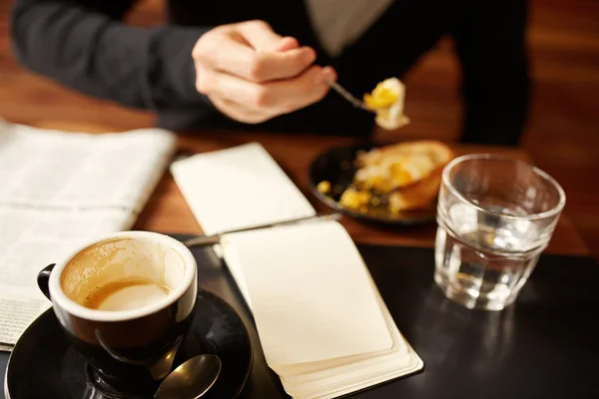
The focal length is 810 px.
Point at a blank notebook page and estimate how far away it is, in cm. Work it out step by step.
Location: (309, 293)
Opposite edges: (250, 231), (365, 351)
Span in pixels = √((365 − 250)² + (351 − 231)²) = 166 px
True span ≈ 11.0 cm
Depth = focal length × true span / span in pixels = 810 × 11.0 / 166 = 53.7 cm
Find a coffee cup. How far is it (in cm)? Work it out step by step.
Location: (126, 305)
Opposite edges: (116, 233), (138, 393)
Span in pixels = √((138 − 116)² + (393 − 233)²) = 162 px
True span ≈ 9.3 cm
Depth = focal length × true span / span in pixels = 810 × 9.3 / 162 = 46.5 cm
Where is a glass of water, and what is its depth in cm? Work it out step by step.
Location: (492, 228)
Opposite edges: (468, 306), (512, 161)
Span in pixels = √((512 − 468)² + (306 − 161)²) = 152 px
True span ≈ 10.6 cm
Depth = focal length × true span / span in pixels = 810 × 10.6 / 152 = 56.5 cm
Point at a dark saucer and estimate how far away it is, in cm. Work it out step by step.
Location: (343, 178)
Opposite edges: (312, 160), (427, 222)
Span in pixels = √((427 − 312)² + (222 − 160)²) = 131 px
True span ≈ 11.0 cm
Depth = focal length × true span / span in pixels = 810 × 11.0 / 131 = 68.0 cm
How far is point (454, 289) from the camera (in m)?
0.568
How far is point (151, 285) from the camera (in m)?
0.495
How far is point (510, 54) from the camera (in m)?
0.899
